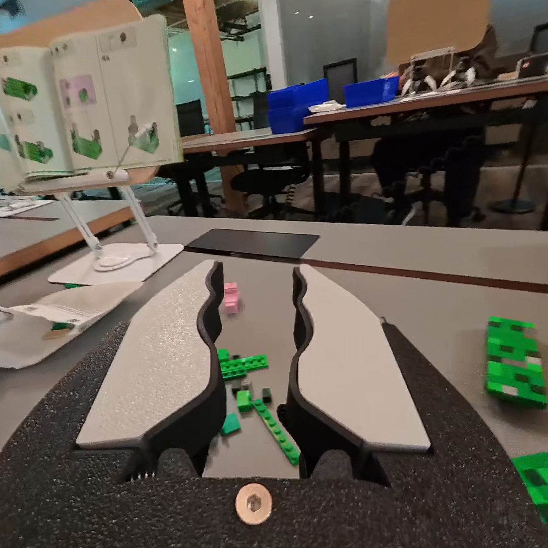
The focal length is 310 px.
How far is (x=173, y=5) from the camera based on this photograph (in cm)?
446.3

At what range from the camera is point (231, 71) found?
407.4 centimetres

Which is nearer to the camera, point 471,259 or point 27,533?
point 27,533

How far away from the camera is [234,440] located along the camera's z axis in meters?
0.24

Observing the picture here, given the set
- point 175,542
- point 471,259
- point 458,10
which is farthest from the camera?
point 458,10

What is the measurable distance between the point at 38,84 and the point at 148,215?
322.6 centimetres

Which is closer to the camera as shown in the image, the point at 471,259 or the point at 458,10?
the point at 471,259

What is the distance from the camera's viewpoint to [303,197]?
10.918ft

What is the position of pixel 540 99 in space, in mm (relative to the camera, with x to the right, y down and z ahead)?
(973, -636, 1240)

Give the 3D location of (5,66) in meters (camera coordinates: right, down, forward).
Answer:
(-0.388, -0.297, 0.442)

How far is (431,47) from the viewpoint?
1311 millimetres

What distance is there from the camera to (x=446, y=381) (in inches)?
3.00

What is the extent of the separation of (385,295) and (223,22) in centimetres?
461.0

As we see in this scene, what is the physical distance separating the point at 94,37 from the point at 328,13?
371.1 cm

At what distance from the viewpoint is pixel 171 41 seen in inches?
179.90

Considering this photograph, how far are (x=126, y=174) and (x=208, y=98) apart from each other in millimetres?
2693

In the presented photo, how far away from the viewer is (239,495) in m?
0.05

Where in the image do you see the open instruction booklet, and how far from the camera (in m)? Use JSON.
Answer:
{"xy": [76, 108], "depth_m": 0.451}
